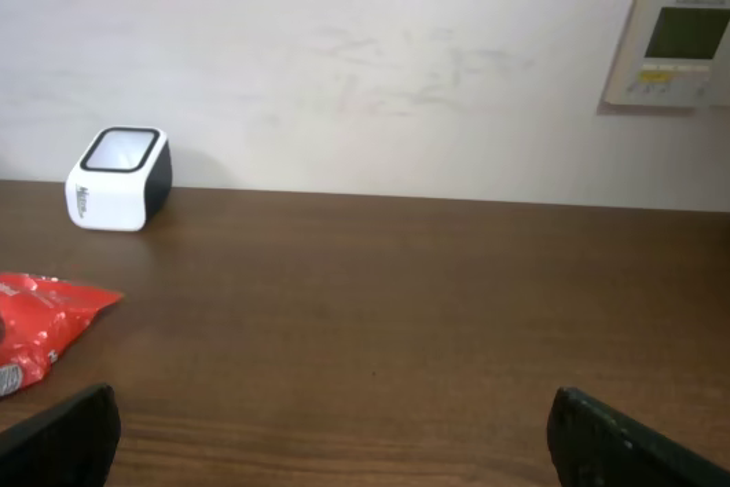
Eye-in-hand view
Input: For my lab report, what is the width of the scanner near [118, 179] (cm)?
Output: Approx. 11.5 cm.
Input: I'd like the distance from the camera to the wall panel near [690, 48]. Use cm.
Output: Approx. 54.5 cm.
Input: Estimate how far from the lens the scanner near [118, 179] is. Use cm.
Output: Approx. 48.9 cm.
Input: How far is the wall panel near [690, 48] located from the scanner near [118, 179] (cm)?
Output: Approx. 70.1 cm.
